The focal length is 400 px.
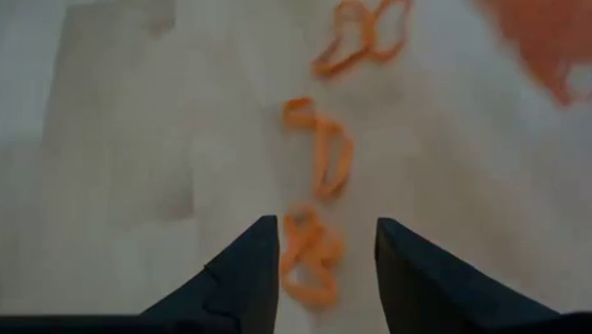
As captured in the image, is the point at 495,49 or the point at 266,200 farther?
the point at 495,49

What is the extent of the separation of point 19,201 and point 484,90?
0.898 feet

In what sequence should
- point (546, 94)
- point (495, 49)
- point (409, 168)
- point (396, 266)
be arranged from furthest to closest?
point (495, 49) → point (546, 94) → point (409, 168) → point (396, 266)

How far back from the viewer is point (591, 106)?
0.243 meters

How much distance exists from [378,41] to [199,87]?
126 millimetres

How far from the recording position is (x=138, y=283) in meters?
0.182

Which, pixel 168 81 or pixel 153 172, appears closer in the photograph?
pixel 153 172

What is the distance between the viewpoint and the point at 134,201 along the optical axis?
20.7 centimetres

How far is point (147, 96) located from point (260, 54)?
0.261 feet

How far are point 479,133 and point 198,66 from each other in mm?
179

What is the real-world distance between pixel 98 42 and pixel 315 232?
210mm

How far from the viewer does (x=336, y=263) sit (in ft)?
0.615

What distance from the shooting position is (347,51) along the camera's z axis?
27.4 centimetres

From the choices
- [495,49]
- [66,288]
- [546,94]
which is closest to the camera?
[66,288]

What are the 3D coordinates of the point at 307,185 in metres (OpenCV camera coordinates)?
(0.006, 0.009, 0.212)

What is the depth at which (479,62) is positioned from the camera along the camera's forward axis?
266 mm

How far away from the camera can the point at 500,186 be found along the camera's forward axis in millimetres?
211

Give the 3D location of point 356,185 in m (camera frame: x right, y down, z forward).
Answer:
(0.031, 0.009, 0.212)

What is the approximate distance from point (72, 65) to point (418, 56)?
0.767 ft

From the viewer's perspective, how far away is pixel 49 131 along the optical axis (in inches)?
9.29

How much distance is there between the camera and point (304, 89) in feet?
0.831

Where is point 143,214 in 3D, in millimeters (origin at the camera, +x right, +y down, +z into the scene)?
(-77, 24, 202)

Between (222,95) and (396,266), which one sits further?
(222,95)
